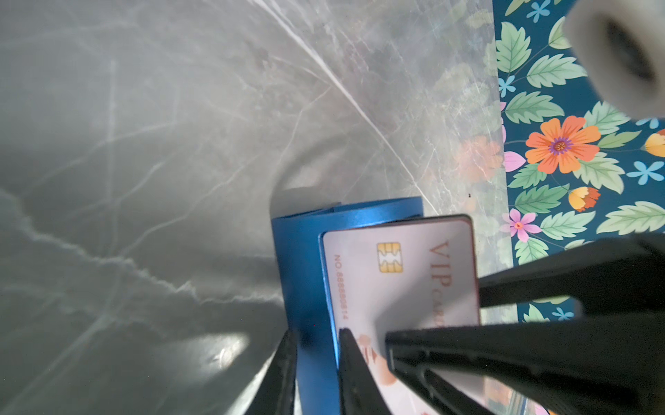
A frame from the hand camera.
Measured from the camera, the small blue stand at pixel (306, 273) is 9.0 centimetres away.
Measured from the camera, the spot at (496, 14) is 40.8 centimetres away.
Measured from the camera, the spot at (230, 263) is 8.8 centimetres away.
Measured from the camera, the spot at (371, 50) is 15.1 centimetres away.
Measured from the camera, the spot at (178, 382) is 7.6 centimetres away.
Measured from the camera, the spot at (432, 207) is 20.3 centimetres away.
